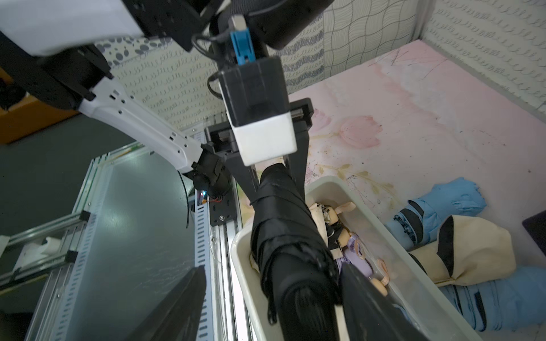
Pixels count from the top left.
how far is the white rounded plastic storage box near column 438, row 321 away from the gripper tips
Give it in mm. The fingertips are 281 mm from the white rounded plastic storage box near column 438, row 321.
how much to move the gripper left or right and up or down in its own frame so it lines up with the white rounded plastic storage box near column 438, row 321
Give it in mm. In the end effector's frame, pointing the fingers straight at the white rounded plastic storage box near column 438, row 321 calls for a shift of 207 mm to the right and 177 mm down.
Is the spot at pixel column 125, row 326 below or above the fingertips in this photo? In the photo, the spot at pixel column 125, row 326 is below the fingertips.
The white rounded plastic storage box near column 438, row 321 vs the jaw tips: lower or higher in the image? The white rounded plastic storage box near column 438, row 321 is lower in the image.
